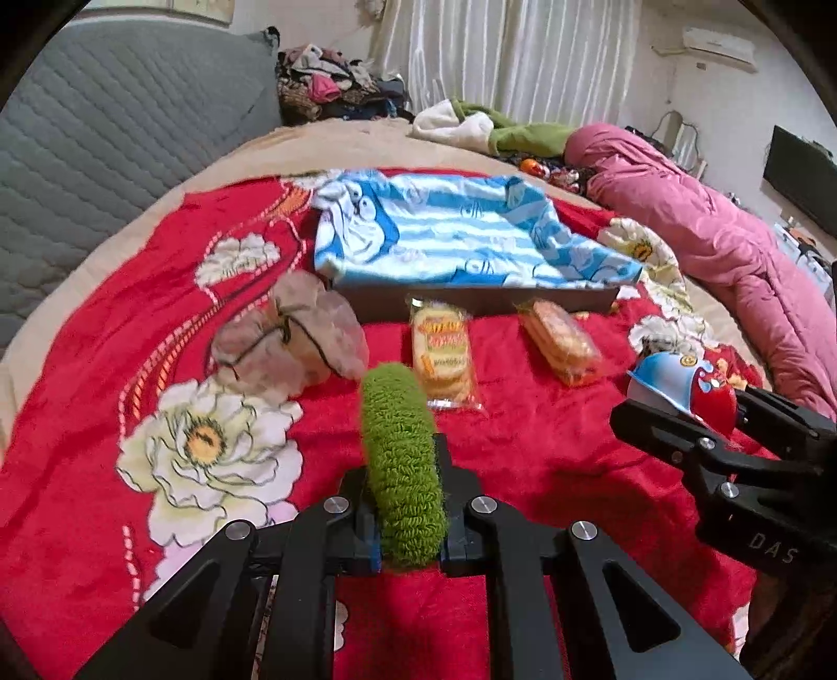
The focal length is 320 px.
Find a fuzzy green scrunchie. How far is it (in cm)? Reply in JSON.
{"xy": [400, 461], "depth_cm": 7.7}
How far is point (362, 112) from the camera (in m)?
1.402
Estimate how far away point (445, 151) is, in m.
0.826
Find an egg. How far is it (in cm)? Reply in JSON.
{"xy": [680, 387], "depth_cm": 10.1}
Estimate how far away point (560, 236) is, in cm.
36.2
